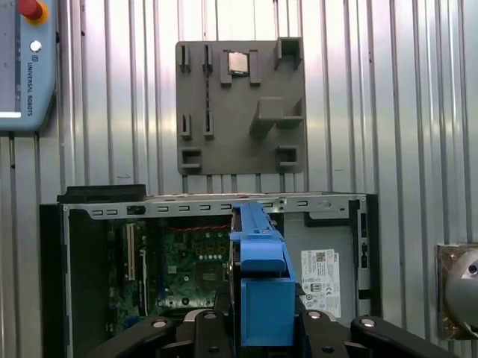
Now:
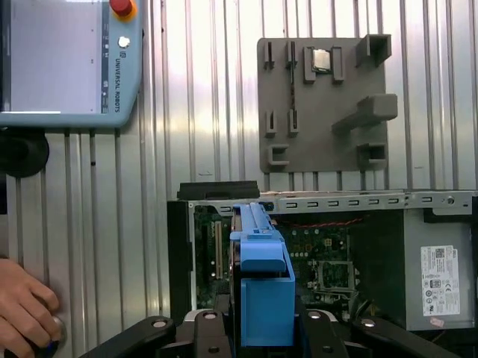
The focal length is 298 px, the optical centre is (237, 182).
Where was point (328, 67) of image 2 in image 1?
[245, 70]
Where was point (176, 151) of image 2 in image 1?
[95, 154]
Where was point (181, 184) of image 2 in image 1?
[68, 188]
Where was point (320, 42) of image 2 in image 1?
[239, 45]
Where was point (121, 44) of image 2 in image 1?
[33, 48]
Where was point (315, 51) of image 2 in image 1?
[231, 54]
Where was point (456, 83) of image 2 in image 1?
[377, 86]
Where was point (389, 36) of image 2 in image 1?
[300, 38]
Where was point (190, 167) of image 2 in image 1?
[109, 170]
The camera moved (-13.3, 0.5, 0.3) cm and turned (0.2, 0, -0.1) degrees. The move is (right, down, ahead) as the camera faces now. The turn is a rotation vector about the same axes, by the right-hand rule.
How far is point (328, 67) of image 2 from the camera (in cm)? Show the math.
Match in image 1: (245, 70)
Lens distortion: small
Without the rotation = (245, 70) rotated by (-0.2, 0, 0.1) degrees = (245, 71)
Shift in x = 245 - 328 = -83 px
Pixels from centre = 245 - 237 = 8 px
Depth = (focal length * move right - pixels from centre * move ahead) / shift = (298 * (-13.3) - 8 * 0.3) / (-83) = (-3963.4 - 2.4) / (-83) = -3965.8 / (-83) = 47.8 cm
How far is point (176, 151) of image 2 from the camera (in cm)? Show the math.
Match in image 1: (95, 154)
Lens distortion: small
Without the rotation = (95, 154) rotated by (-0.2, 0, 0.1) degrees = (95, 155)
Shift in x = 95 - 176 = -81 px
Pixels from centre = 95 - 237 = -142 px
Depth = (focal length * move right - pixels from centre * move ahead) / shift = (298 * (-13.3) - (-142) * 0.3) / (-81) = (-3963.4 - (-42.6)) / (-81) = -3920.8 / (-81) = 48.4 cm
